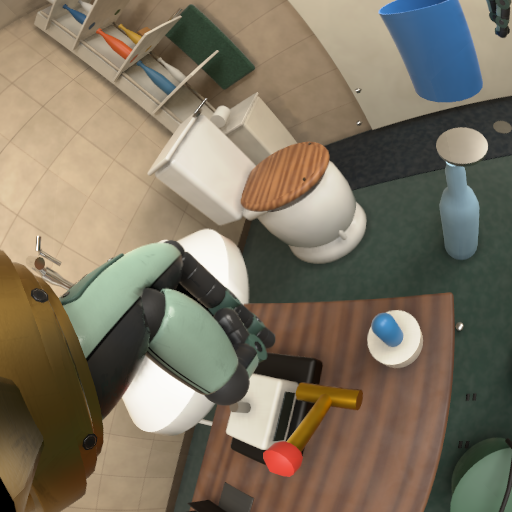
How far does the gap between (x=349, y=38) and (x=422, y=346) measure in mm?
1734

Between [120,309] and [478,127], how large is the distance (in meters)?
2.030

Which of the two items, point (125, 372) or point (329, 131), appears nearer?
point (125, 372)

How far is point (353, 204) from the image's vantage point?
128.5 cm

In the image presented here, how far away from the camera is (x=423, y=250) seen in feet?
3.687

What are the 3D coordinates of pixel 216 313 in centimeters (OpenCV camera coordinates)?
(-1.9, 2.7, 12.0)

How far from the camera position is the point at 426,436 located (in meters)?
0.213

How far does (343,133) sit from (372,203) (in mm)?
827

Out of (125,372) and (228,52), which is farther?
(228,52)

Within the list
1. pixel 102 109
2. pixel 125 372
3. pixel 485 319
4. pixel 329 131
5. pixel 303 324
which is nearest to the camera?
pixel 125 372

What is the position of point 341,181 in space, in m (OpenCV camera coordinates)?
(0.421, -0.367, 1.193)

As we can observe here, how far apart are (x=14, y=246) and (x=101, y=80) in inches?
47.45

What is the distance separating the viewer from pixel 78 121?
1.147 m

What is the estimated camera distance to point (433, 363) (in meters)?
0.257

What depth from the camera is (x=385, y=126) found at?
66.60 inches

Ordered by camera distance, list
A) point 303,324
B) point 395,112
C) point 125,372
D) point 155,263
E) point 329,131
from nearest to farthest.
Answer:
point 125,372, point 155,263, point 303,324, point 395,112, point 329,131

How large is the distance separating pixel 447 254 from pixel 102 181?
1.886 m

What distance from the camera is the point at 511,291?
0.725 meters

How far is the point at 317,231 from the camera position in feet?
4.180

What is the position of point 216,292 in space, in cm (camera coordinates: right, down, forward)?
(-1.9, 1.8, 12.6)

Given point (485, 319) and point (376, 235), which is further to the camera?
point (376, 235)

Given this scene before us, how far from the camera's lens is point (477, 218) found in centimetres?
75.6

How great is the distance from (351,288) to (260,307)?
954mm
